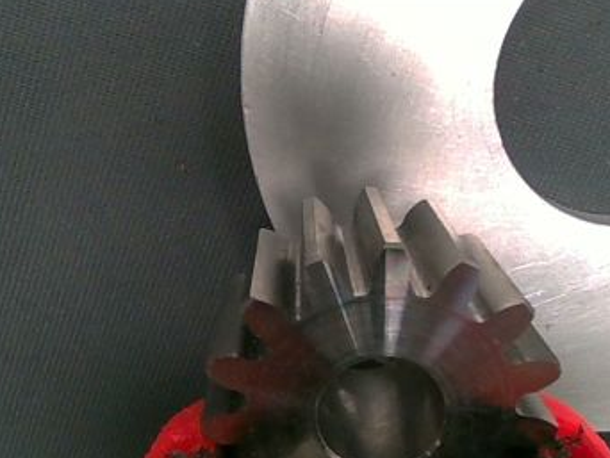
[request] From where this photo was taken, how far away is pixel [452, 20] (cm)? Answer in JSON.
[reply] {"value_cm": 11.5}
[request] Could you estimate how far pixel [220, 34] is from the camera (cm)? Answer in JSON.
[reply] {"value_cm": 12.4}
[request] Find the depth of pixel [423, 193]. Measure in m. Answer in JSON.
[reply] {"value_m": 0.124}
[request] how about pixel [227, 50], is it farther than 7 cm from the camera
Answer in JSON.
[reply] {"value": true}
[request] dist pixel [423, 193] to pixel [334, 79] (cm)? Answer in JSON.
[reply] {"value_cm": 2.6}
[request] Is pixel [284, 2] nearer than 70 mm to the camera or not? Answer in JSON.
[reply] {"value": false}
